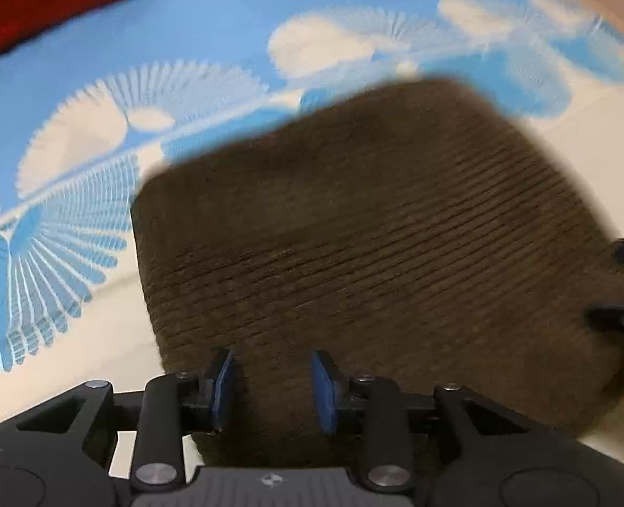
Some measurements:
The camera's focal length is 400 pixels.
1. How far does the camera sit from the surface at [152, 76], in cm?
Roughly 42.9 centimetres from the viewpoint.
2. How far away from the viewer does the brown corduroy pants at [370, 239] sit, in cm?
Roughly 24.5 centimetres.
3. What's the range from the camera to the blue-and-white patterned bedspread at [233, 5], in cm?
The blue-and-white patterned bedspread at [233, 5] sits about 54.1 centimetres away.
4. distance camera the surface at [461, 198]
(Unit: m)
Somewhere near 0.264 metres.
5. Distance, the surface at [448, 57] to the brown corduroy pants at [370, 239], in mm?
Just about 380 millimetres.
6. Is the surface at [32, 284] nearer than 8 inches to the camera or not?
No.
